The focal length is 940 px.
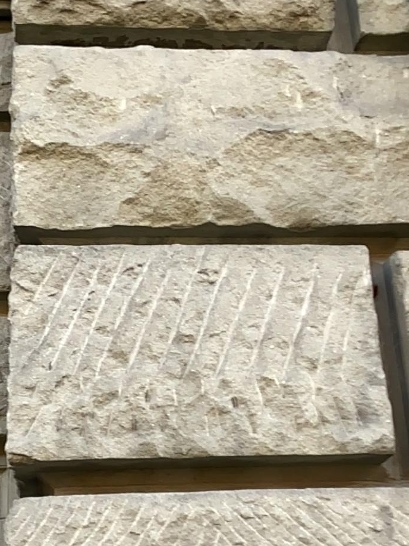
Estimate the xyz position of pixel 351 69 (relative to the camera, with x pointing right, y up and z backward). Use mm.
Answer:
(332, 460, -2191)

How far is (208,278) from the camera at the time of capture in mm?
1874

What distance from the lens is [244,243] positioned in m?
1.94

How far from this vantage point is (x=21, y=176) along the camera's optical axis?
1.97 m

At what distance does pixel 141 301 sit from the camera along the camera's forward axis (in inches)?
72.3

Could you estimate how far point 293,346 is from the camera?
1829 millimetres

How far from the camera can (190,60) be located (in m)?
2.13

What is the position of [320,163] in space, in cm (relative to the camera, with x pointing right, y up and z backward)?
(25, 23, -206)

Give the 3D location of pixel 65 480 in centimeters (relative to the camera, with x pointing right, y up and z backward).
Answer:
(-26, -39, -177)

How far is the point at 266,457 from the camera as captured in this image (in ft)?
5.86

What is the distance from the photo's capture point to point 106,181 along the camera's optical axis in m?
1.98

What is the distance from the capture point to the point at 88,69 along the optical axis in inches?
82.3
